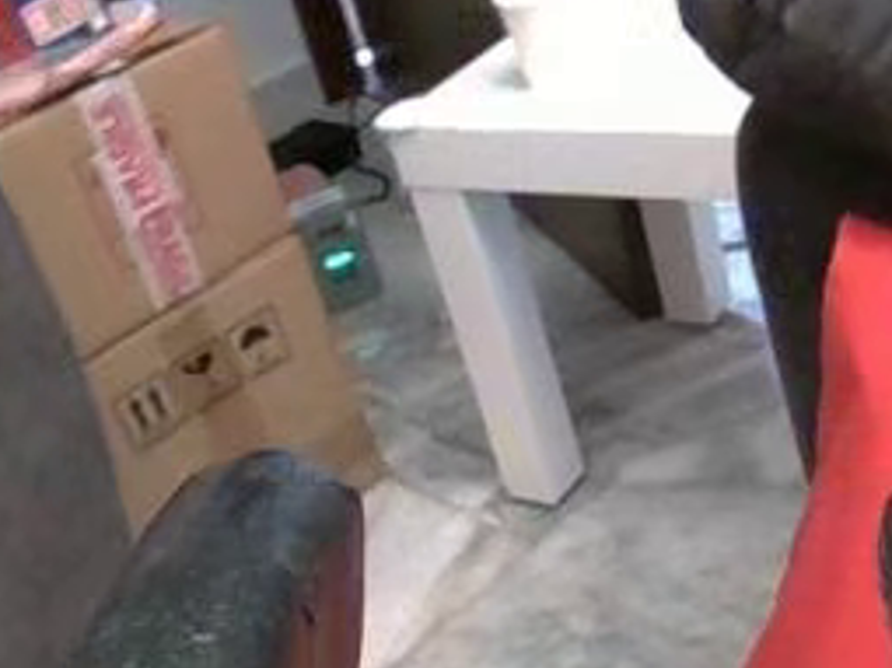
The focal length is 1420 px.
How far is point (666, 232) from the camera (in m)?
1.255
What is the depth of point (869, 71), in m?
0.440
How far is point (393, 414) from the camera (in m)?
1.300
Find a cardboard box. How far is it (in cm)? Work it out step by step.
Position in the image: (138, 183)
Opposite edges: (91, 86), (205, 283)
Size in the image = sqrt((205 - 91)^2 + (283 - 86)^2) = 228 px
Real size ≈ 16.2 cm
Distance from the camera = focal length * real size / size in the image = 1420 * 16.2 / 228 = 100.9 cm
